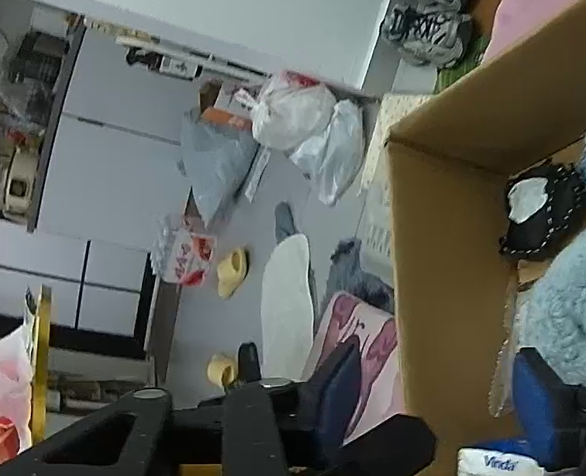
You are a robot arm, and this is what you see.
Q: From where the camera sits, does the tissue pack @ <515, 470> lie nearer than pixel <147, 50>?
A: Yes
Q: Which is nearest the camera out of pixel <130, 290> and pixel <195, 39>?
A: pixel <195, 39>
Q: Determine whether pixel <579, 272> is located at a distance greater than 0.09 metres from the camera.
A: Yes
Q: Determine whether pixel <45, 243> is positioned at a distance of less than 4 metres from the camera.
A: Yes
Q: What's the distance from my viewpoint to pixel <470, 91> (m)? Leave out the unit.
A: 0.25
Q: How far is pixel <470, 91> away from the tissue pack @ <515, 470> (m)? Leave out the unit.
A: 0.17
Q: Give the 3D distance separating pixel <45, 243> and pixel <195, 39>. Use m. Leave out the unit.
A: 1.79
